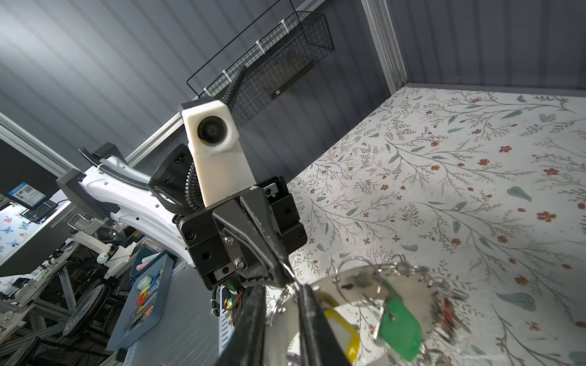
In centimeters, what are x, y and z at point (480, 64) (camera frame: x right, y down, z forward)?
(50.0, -26.8, 51.6)

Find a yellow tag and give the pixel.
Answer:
(340, 329)

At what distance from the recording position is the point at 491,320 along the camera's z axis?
0.841ft

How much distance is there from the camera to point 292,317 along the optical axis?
0.101 m

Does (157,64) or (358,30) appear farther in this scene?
(358,30)

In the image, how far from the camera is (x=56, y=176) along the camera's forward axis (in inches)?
25.59

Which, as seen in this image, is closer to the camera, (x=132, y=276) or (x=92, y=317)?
(x=132, y=276)

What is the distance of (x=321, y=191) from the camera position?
0.605 m

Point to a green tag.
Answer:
(399, 323)

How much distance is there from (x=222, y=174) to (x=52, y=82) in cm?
68.3

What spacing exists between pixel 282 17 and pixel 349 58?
0.260 meters

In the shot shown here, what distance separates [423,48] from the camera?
622 mm

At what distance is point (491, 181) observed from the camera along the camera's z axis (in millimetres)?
360

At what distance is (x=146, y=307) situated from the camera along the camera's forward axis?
2.362ft

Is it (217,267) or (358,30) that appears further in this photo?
(358,30)

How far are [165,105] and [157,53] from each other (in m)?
0.126

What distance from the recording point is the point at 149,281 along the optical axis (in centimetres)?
82.6

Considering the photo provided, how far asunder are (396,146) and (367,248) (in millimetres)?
285

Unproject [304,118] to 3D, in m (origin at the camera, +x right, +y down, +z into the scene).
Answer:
(0.081, -0.206, 0.748)
